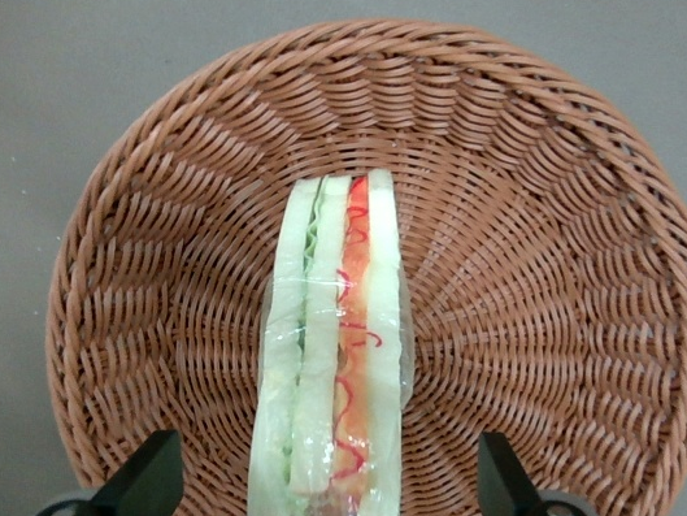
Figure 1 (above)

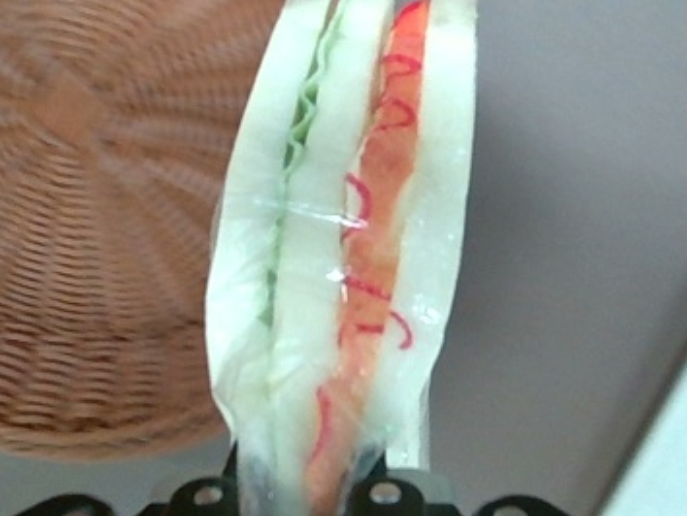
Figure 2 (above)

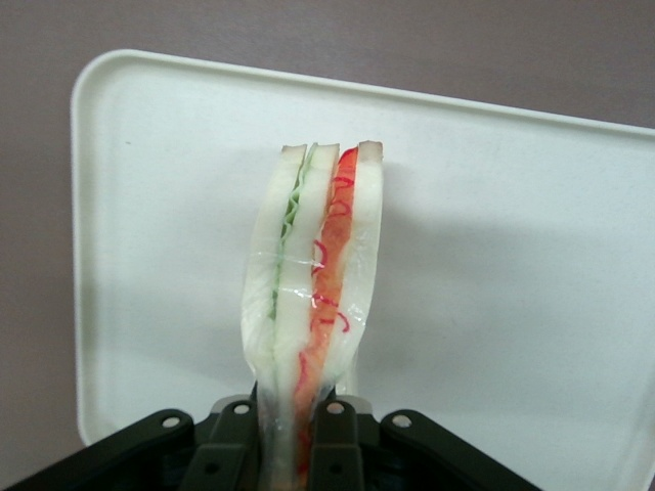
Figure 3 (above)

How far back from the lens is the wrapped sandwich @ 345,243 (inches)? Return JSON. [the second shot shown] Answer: {"estimate_in": 5.8}
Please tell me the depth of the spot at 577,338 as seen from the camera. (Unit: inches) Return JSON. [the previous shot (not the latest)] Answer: {"estimate_in": 13.9}
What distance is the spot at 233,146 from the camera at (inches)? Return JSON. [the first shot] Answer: {"estimate_in": 9.3}
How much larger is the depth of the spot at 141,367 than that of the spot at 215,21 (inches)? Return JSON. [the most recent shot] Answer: {"estimate_in": 2.1}
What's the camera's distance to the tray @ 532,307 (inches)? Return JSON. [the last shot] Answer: {"estimate_in": 9.5}
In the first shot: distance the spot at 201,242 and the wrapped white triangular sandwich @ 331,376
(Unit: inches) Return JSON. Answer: {"estimate_in": 4.9}
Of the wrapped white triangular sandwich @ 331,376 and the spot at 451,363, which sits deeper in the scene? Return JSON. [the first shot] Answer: {"estimate": "spot at 451,363"}
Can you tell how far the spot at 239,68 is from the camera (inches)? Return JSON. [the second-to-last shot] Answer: {"estimate_in": 12.4}
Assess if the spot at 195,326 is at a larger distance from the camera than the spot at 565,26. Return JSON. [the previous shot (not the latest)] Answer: {"estimate": true}
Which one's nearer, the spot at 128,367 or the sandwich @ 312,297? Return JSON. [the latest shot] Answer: {"estimate": "sandwich @ 312,297"}
